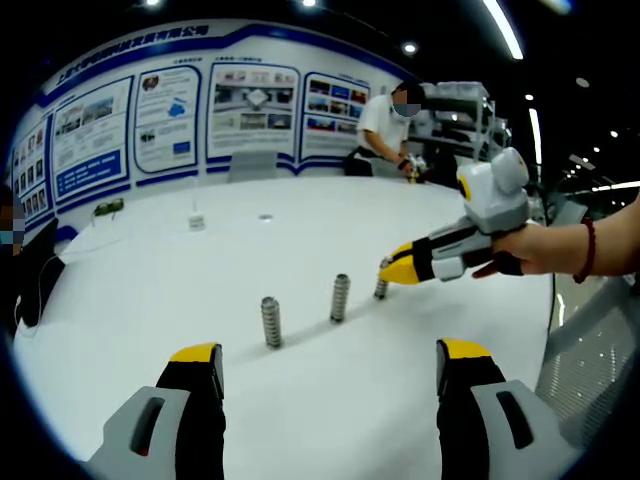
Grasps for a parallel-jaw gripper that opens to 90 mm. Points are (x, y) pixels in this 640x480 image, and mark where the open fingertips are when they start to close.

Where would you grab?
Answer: [[248, 322], [296, 329]]

